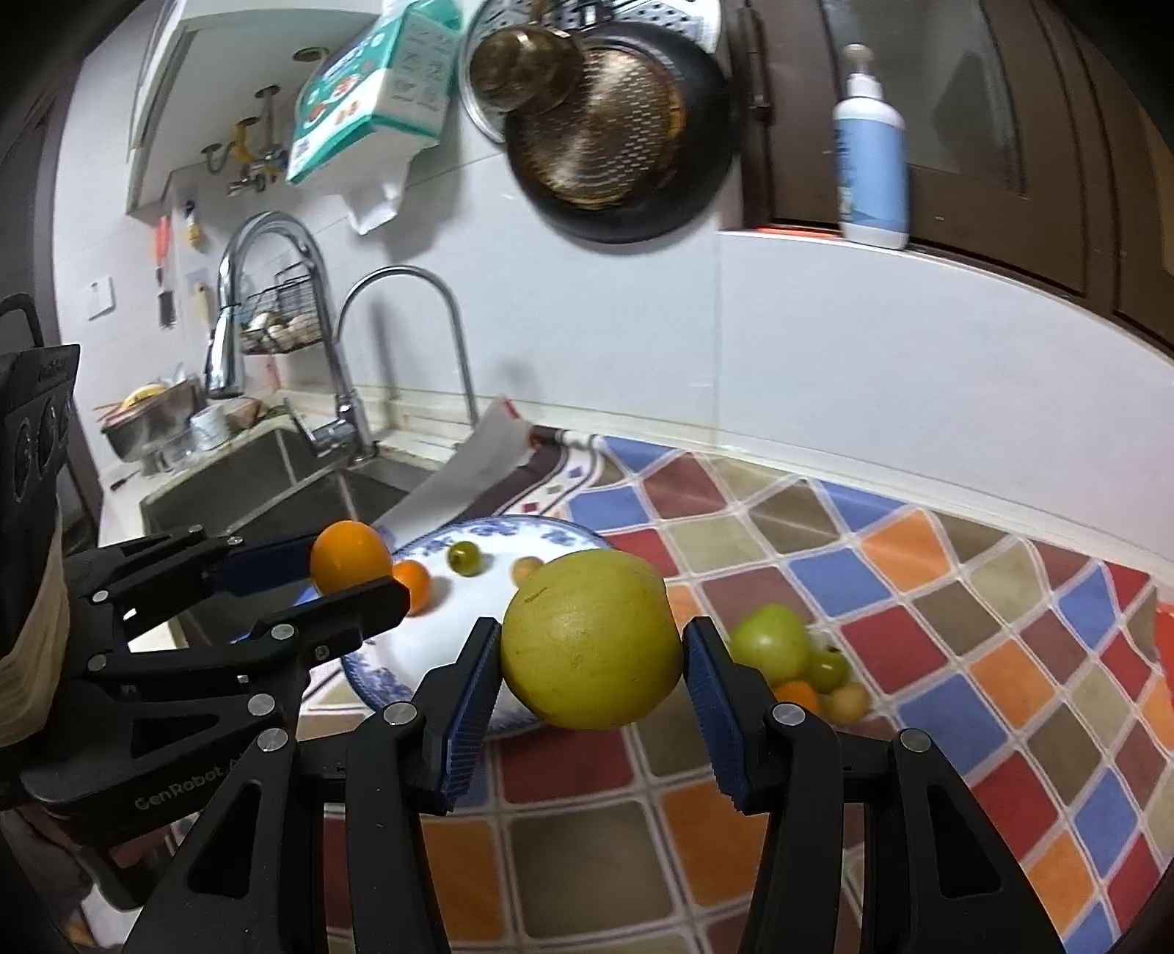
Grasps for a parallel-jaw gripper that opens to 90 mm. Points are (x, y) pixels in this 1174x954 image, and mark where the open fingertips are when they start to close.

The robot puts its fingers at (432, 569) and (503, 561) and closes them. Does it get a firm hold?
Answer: Yes

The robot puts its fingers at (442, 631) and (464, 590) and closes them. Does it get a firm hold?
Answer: No

